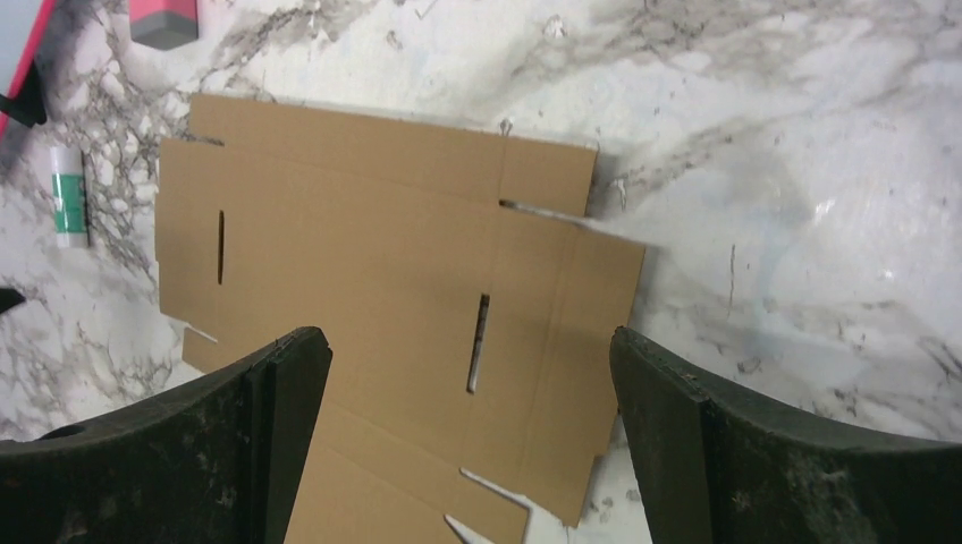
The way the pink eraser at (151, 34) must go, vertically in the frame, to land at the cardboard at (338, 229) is down.
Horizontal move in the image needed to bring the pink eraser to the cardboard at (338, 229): right.
